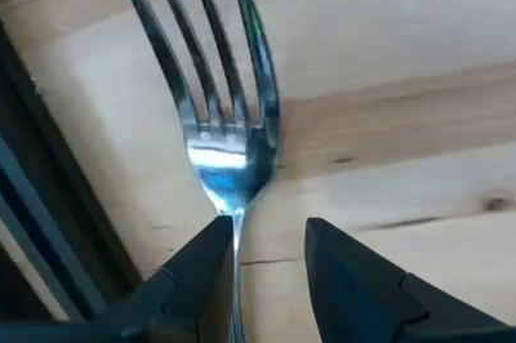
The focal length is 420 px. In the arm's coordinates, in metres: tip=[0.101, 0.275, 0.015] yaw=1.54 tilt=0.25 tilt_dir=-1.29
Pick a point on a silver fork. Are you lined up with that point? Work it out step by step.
Silver fork: pixel (230, 138)
Spot straight below the gripper: (289, 197)
Error right in the picture ≈ -0.018 m
Error up in the picture ≈ 0.020 m
Picture right, in the arm's axes = (cos(yaw), sin(yaw)) = (cos(1.54), sin(1.54)) = (0.031, 1.000)
Picture up, in the arm's axes = (-sin(yaw), cos(yaw)) = (-1.000, 0.031)
Move = error right × picture right + error up × picture up = -0.018 × (0.031, 1.000) + 0.020 × (-1.000, 0.031) = (-0.021, -0.017) m
Target = tip + move = (0.101, 0.275) + (-0.021, -0.017) = (0.080, 0.258) m
Distance to move = √((-0.021)² + (-0.017)²) = 0.027 m
Lined up (within 0.02 m)? 0.027 ≥ 0.02, so no
